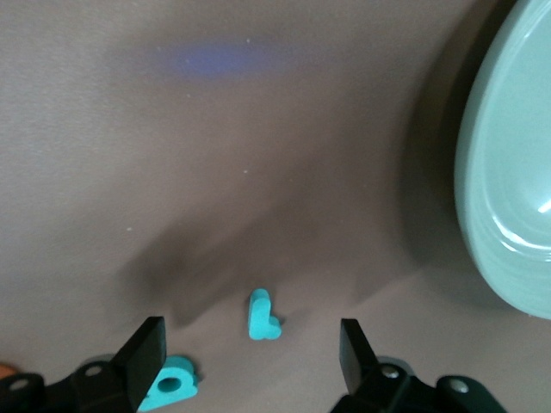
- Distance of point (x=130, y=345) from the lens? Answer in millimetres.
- Approx. 125 millimetres.
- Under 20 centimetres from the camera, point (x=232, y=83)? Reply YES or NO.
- YES.
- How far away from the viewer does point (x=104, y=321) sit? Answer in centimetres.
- Approx. 15.6 centimetres.
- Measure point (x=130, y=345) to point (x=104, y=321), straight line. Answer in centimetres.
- Approx. 4.1 centimetres.
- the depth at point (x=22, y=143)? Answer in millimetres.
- Approx. 123 millimetres.
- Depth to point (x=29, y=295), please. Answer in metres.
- Approx. 0.145 metres.
